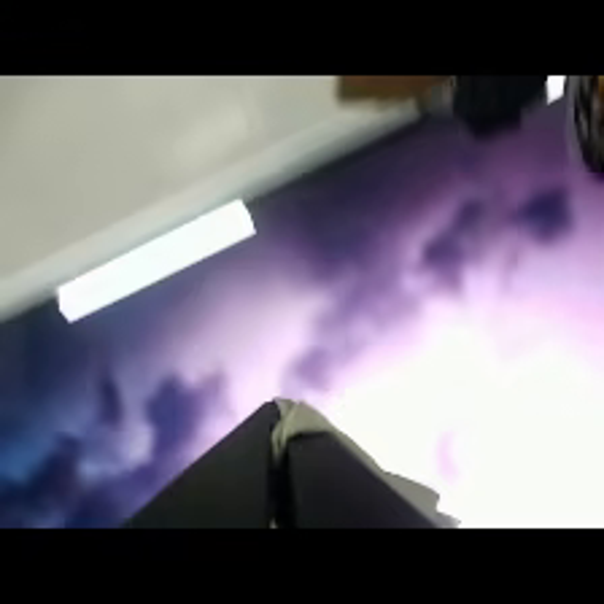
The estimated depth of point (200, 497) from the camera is 108 millimeters.
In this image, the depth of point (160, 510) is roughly 103 millimeters.
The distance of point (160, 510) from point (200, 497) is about 8 millimeters.
